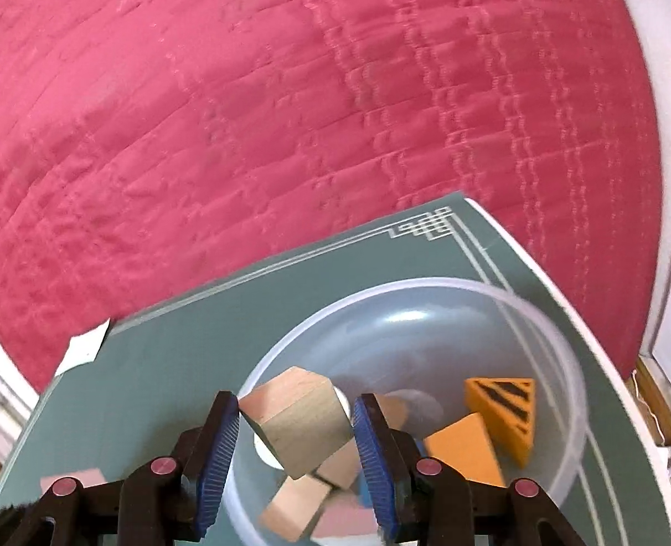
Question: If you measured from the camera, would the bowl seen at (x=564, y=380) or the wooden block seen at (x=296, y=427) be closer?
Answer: the wooden block

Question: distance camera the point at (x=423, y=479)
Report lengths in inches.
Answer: 2.7 in

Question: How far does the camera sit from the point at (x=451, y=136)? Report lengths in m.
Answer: 0.429 m

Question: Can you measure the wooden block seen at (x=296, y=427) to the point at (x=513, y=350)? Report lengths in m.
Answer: 0.168 m

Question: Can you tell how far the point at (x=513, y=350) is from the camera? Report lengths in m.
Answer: 0.207 m

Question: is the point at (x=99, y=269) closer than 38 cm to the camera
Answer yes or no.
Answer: no

